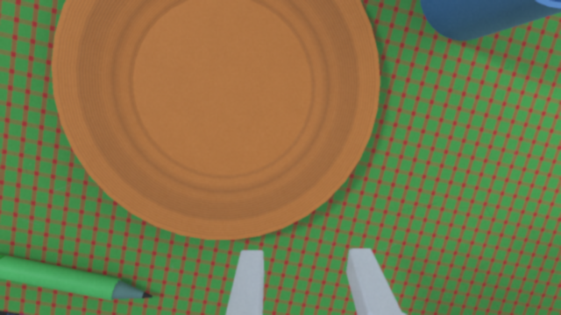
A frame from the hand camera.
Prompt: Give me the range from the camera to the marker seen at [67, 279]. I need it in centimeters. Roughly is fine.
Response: ~25 centimeters

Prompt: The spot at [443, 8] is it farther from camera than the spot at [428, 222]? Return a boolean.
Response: False

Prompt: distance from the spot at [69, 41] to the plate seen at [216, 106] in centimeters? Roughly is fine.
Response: ~11 centimeters

